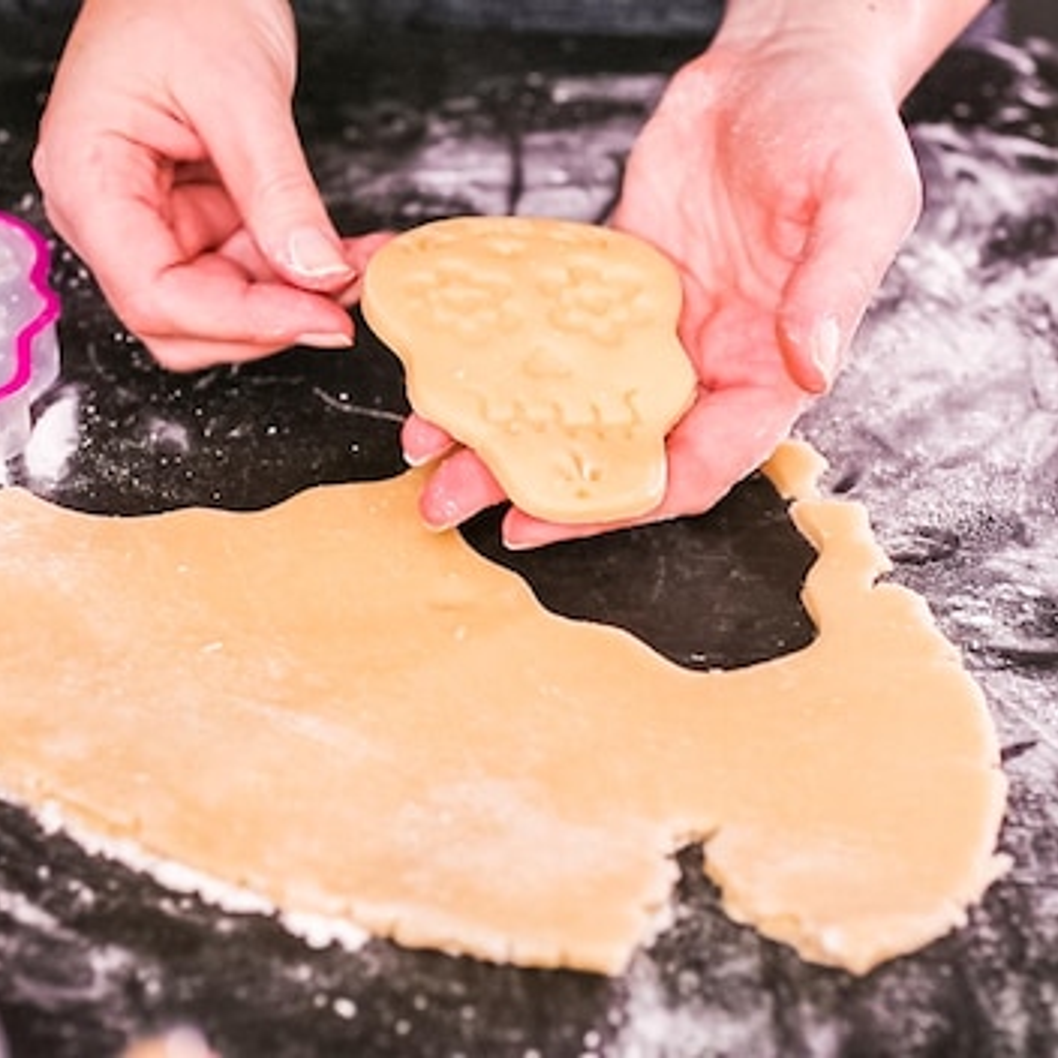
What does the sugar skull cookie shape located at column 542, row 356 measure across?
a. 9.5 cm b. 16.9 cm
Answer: a. 9.5 cm
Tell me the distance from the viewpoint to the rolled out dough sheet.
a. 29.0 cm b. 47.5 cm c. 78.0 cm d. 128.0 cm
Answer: c. 78.0 cm
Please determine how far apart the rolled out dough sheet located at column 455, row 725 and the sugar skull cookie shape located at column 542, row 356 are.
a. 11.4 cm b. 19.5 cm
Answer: a. 11.4 cm
